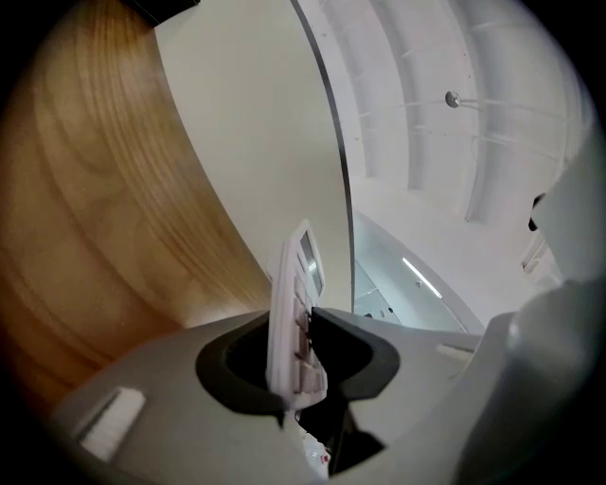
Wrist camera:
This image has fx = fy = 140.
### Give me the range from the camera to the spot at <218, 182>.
Somewhere near 8.9 inches.

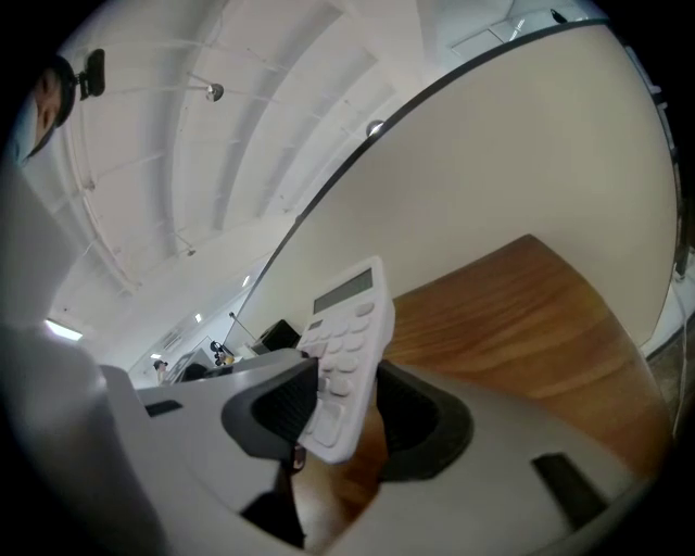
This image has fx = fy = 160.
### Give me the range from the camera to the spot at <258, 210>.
Somewhere near 162.8 inches.

